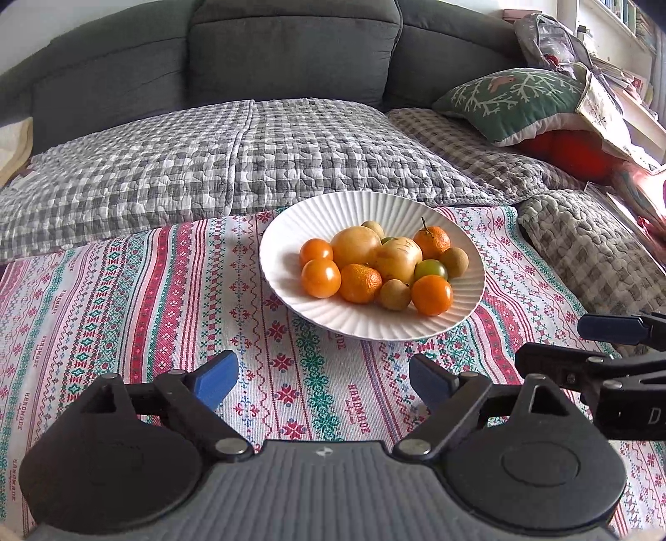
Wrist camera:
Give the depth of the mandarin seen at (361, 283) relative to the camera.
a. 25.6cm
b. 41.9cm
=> a. 25.6cm
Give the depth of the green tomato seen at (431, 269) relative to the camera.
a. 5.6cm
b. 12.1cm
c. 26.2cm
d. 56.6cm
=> c. 26.2cm
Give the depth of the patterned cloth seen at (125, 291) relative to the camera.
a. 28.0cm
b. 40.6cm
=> a. 28.0cm
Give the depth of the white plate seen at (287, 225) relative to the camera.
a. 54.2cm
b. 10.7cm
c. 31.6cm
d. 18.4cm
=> c. 31.6cm
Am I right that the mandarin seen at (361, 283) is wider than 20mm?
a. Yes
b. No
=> a. Yes
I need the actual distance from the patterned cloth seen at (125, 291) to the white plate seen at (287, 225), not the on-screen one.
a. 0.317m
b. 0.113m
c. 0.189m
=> c. 0.189m
